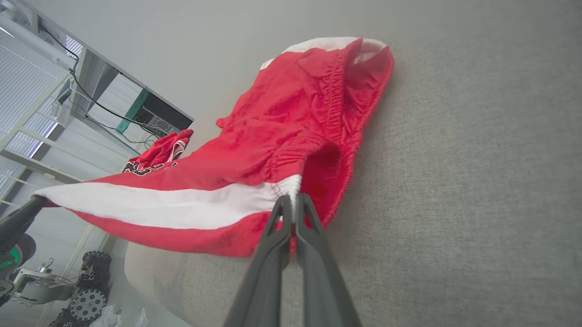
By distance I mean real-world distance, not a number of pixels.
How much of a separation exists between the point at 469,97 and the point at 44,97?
3.123 metres

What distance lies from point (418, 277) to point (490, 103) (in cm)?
11.0

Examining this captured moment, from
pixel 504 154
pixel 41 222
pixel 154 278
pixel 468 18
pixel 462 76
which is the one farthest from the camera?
pixel 41 222

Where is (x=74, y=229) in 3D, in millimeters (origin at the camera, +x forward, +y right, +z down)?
(2076, -2061, 450)

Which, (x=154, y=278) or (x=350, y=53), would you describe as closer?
(x=350, y=53)

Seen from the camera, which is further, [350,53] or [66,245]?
[66,245]

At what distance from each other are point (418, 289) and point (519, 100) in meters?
0.119

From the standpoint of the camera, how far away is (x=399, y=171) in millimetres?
148

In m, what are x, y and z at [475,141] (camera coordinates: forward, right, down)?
(0.125, 0.107, -0.023)

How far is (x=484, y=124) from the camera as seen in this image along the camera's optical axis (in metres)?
0.126

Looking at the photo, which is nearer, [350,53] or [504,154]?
[504,154]

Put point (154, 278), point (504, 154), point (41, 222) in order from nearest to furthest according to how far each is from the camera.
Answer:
point (504, 154)
point (154, 278)
point (41, 222)

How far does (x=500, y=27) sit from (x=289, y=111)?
182 millimetres

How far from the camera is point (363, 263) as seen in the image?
5.53 inches

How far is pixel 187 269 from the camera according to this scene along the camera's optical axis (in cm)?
28.2

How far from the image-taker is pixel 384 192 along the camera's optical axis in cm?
14.9

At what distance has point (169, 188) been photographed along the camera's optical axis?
0.210 m

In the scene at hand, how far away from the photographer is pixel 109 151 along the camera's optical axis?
2331 mm

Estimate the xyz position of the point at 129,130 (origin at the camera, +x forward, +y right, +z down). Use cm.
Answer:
(157.3, -114.0, -37.1)

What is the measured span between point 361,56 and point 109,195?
0.270 meters

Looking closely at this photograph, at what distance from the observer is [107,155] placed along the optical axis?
2.307 meters

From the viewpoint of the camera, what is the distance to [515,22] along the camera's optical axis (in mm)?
140

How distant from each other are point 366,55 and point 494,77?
0.095m
